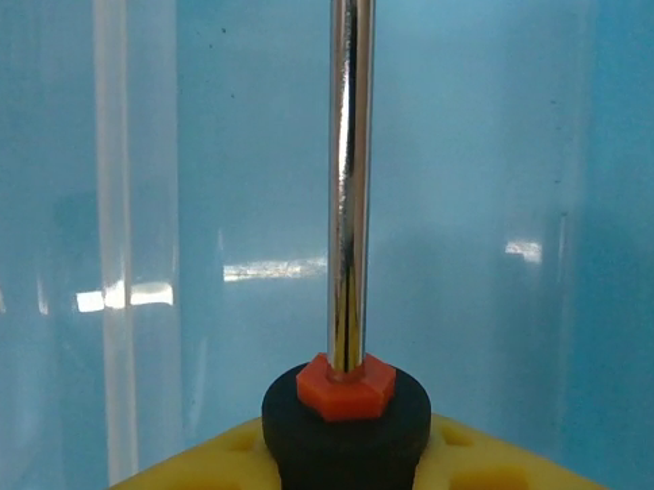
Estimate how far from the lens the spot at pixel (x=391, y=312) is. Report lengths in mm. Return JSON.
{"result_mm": 174}
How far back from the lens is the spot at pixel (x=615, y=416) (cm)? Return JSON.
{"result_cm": 16.2}
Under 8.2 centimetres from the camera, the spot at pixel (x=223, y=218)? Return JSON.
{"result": false}
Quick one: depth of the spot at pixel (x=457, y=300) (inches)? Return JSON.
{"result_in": 6.6}
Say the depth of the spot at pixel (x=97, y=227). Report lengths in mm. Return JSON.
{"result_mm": 194}
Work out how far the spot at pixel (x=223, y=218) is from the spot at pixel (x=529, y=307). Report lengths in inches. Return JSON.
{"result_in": 4.1}
